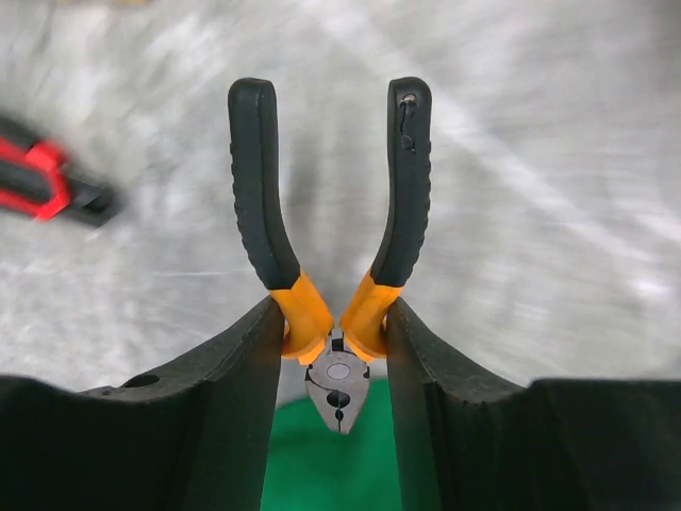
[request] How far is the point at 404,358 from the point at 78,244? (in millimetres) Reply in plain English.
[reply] Estimated: 148 millimetres.
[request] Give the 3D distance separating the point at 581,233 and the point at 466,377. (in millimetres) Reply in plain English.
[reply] roughly 137 millimetres
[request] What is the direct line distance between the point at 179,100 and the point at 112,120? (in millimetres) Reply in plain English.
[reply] That's roughly 26 millimetres.
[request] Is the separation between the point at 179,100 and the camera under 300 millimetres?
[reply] yes
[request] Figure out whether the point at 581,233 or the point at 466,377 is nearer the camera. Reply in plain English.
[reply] Pretty sure it's the point at 466,377.
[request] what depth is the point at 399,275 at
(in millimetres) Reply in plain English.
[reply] The point at 399,275 sits about 116 millimetres away.
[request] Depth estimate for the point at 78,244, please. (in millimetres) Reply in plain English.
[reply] It's roughly 170 millimetres from the lens.
